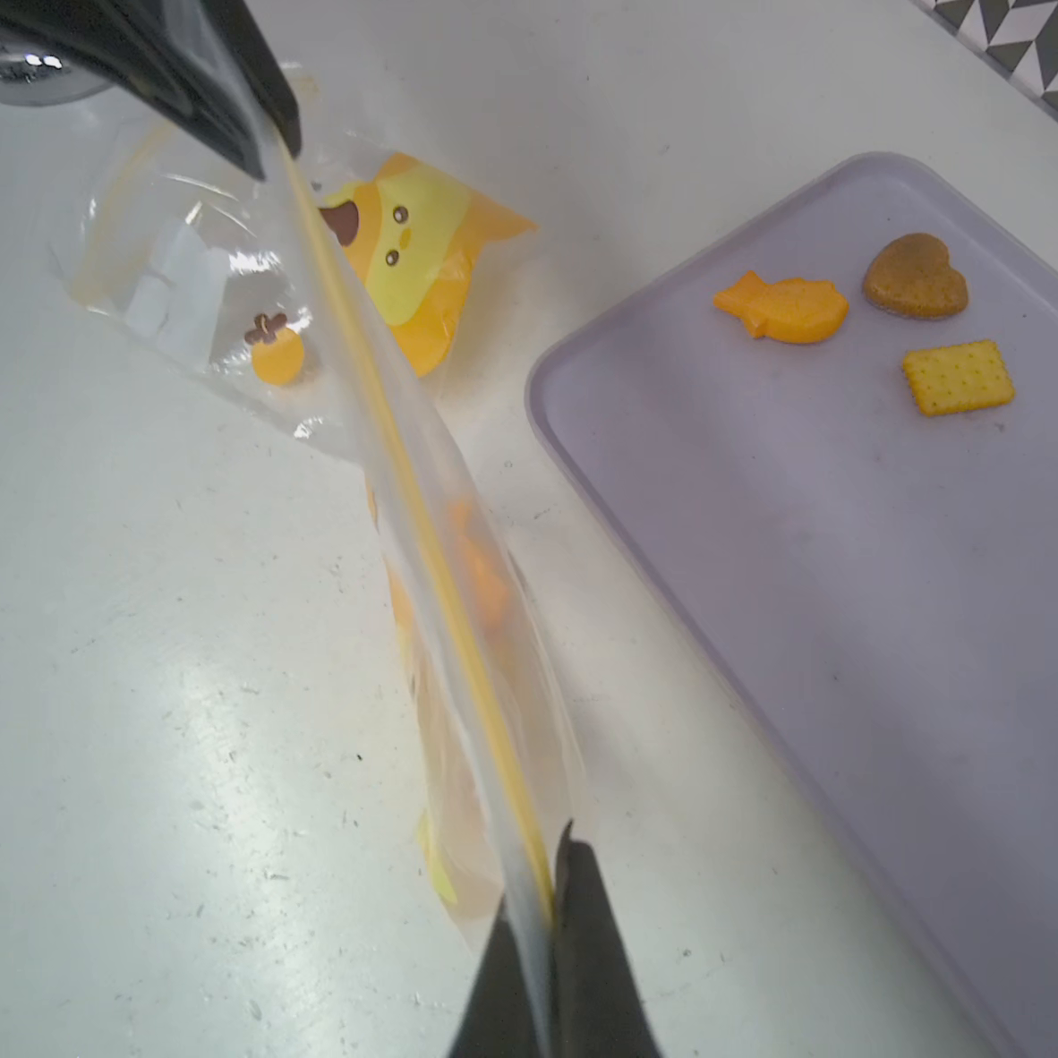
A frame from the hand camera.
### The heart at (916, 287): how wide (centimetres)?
5.4 cm.

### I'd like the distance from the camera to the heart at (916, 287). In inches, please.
12.8 in.

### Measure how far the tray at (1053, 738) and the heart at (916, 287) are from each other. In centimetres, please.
21.7 cm.

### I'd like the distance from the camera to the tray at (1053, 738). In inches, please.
10.1 in.

